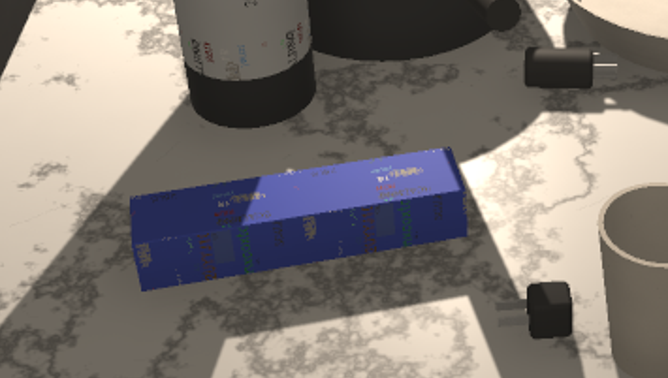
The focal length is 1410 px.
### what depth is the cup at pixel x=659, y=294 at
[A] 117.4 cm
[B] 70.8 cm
[B]

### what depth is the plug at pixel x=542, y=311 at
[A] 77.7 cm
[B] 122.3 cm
[A]

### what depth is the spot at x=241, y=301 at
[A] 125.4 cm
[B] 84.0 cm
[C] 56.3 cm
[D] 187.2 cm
[B]

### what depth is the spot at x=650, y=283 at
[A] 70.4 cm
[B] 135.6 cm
[A]

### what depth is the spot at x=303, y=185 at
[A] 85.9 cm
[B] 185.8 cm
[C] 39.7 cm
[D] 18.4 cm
[A]

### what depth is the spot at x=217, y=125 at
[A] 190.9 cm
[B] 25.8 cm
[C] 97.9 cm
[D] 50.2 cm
[C]

